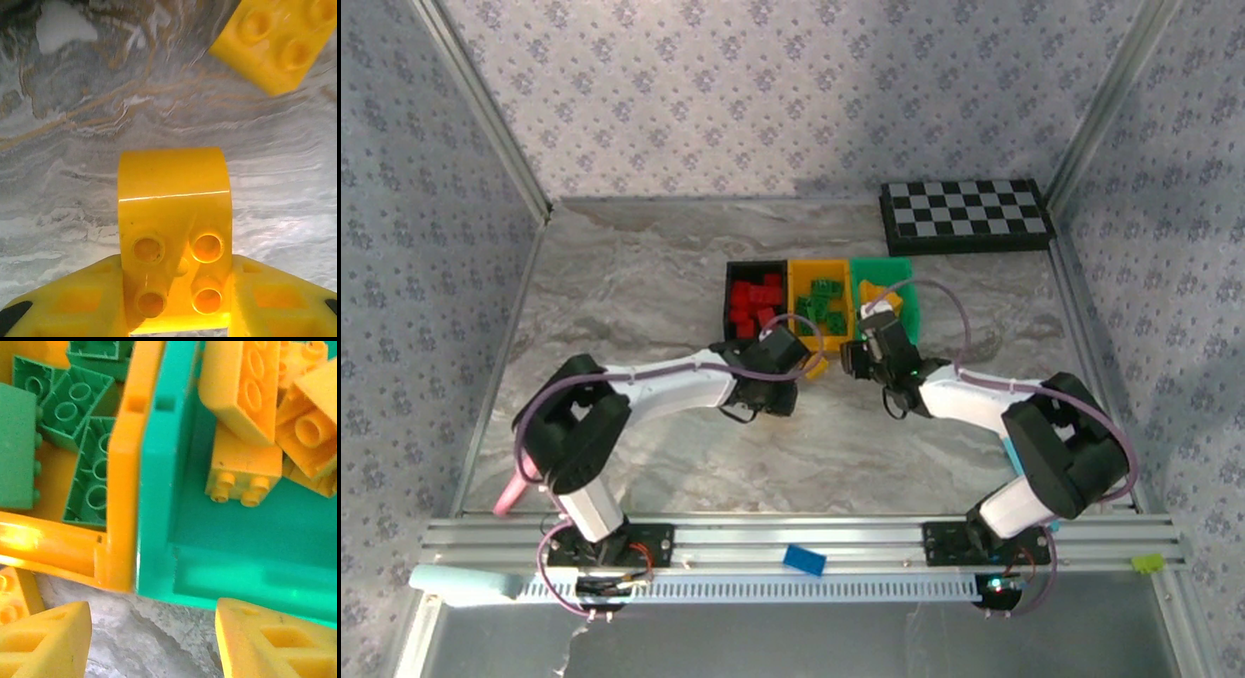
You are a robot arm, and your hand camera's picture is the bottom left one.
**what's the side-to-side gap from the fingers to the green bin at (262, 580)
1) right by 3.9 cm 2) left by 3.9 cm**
1

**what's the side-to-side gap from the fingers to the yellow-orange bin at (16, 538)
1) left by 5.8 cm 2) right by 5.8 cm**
1

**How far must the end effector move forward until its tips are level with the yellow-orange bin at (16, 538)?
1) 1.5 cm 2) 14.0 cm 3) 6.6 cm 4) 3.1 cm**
4

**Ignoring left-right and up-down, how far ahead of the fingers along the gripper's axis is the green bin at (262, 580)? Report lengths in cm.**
0.9 cm

